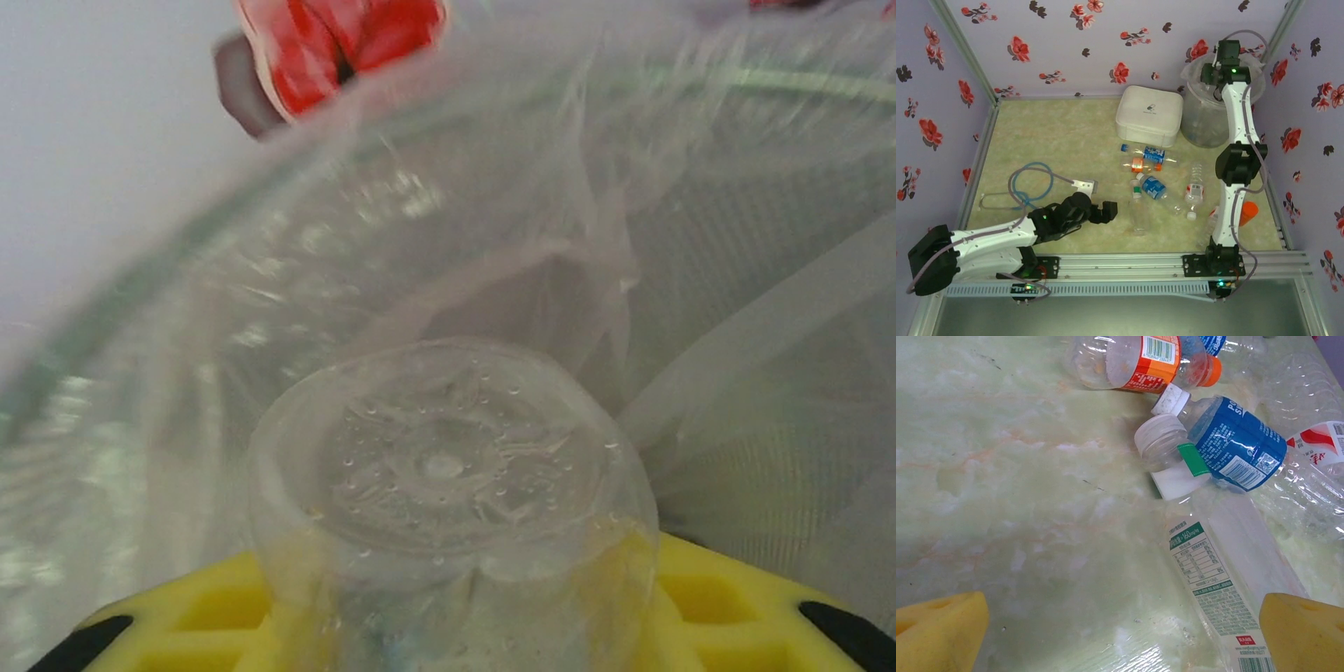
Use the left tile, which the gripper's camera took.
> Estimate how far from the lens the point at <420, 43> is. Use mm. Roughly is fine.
199
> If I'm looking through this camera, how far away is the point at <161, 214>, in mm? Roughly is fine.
252
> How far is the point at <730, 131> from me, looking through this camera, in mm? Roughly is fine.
121
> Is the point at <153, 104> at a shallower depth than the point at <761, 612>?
No
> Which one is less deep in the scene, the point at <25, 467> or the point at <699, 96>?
point at <25, 467>
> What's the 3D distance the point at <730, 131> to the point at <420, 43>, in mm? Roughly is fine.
124
